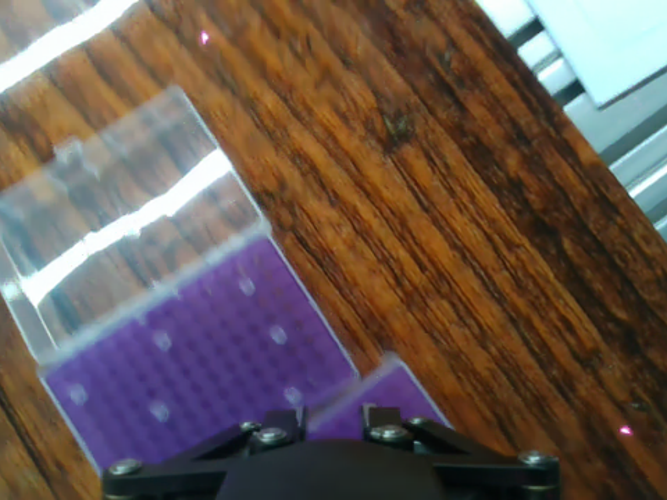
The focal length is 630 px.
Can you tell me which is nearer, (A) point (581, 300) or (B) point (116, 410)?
(B) point (116, 410)

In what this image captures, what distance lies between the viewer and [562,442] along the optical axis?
0.327m

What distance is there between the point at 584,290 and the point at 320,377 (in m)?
0.149

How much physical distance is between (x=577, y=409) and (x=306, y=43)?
0.788 ft

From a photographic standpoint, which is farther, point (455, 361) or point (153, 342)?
point (455, 361)

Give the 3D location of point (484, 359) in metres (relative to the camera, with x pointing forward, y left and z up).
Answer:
(0.329, -0.079, -0.057)

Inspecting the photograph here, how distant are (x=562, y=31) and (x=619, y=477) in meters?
0.236

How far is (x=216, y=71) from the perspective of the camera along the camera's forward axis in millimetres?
338

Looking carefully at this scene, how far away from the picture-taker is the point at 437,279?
33.2cm

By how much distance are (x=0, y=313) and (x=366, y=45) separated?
0.240m

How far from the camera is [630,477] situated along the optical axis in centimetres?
32.6

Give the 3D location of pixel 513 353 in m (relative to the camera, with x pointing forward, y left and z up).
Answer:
(0.329, -0.095, -0.054)

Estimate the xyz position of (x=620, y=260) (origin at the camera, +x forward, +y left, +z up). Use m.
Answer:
(0.330, -0.151, -0.005)

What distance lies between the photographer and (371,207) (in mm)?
334

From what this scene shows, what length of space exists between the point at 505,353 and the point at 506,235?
0.062 meters

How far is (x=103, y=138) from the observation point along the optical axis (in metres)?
0.332

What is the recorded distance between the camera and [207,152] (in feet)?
1.099

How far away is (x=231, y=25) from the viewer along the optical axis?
1.110 ft

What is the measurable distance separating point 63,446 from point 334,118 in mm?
224

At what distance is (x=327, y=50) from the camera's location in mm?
337

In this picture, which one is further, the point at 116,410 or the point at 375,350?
the point at 375,350
